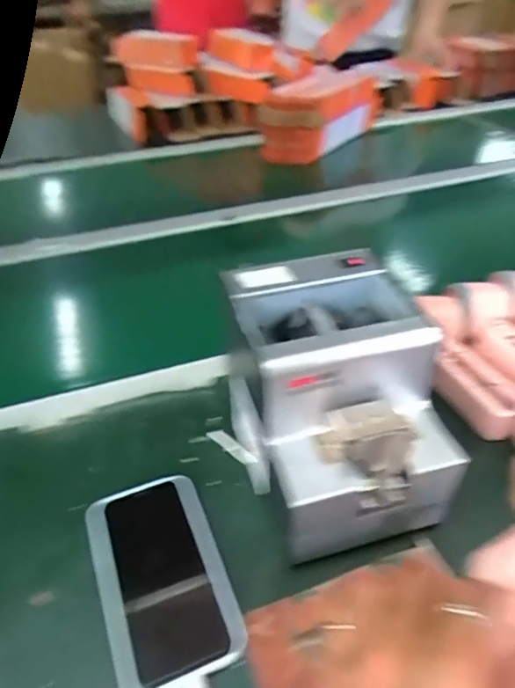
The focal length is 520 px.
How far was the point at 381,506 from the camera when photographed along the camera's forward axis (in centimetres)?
34.5

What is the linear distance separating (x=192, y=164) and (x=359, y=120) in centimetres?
36.2

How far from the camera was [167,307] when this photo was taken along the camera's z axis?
2.783 feet

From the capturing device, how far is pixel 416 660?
220 millimetres

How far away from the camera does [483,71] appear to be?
1310 millimetres

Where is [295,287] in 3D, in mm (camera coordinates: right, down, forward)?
(28, -42, 386)

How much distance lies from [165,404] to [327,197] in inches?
19.97

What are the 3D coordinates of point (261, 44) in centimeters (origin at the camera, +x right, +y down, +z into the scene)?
(0.8, -62.4, 108.0)

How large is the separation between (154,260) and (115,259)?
0.059 meters

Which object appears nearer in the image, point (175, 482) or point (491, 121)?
point (175, 482)

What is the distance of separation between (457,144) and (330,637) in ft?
4.050

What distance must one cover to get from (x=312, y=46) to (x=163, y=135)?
653 millimetres

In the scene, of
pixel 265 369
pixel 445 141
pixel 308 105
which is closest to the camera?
pixel 265 369

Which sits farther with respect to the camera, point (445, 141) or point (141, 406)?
point (445, 141)

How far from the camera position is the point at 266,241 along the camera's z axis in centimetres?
83.8

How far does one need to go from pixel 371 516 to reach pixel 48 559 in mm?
236

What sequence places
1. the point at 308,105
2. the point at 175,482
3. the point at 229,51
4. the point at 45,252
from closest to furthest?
1. the point at 175,482
2. the point at 45,252
3. the point at 308,105
4. the point at 229,51

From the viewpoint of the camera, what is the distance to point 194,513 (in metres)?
0.393

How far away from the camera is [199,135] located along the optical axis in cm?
106.0

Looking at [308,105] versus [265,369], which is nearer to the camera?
[265,369]

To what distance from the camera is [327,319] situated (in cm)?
38.1

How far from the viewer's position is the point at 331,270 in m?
0.397

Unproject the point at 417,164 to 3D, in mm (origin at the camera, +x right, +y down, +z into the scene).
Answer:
(394, -439, 1273)
